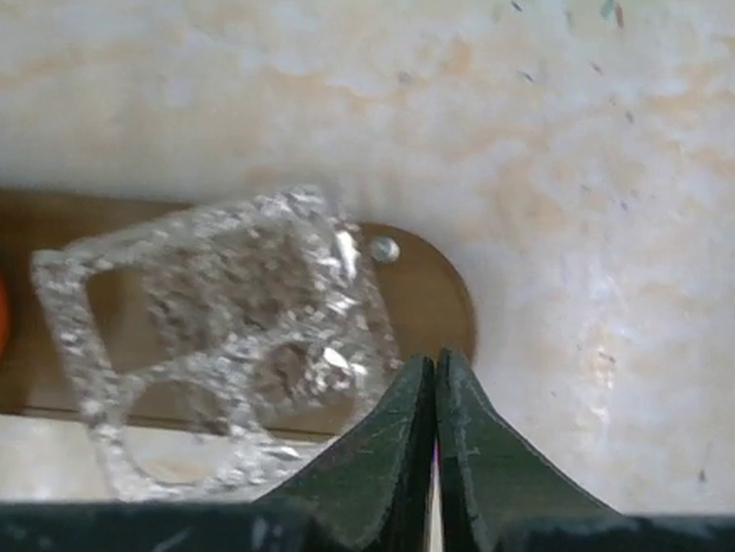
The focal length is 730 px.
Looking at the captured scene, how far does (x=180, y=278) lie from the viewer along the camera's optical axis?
0.336 meters

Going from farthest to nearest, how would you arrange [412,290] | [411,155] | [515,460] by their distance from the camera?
[411,155], [412,290], [515,460]

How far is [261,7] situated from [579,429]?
0.256 m

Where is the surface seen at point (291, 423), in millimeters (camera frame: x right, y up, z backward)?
(-33, -66, -337)

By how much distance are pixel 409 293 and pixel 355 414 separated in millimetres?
60

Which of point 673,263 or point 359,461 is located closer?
point 359,461

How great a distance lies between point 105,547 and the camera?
34 millimetres

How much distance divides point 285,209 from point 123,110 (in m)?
0.097

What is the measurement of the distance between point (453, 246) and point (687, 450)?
0.155m

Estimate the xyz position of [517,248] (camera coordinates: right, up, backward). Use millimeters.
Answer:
(73, 13, -349)

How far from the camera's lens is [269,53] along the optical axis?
35.3cm

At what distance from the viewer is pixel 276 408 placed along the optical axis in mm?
337

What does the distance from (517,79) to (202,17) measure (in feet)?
0.502

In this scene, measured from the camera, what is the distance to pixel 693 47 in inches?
13.24

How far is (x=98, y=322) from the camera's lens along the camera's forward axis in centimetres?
34.1

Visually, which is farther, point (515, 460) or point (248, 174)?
point (248, 174)

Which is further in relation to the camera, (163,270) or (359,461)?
(163,270)

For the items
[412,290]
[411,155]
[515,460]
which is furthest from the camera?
[411,155]

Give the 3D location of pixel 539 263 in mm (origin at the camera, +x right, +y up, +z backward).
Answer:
(84, 6, -348)

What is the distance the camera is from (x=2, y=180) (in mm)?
367

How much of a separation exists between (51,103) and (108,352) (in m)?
0.123

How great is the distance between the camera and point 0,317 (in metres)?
0.336

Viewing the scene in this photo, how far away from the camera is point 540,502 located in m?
0.075
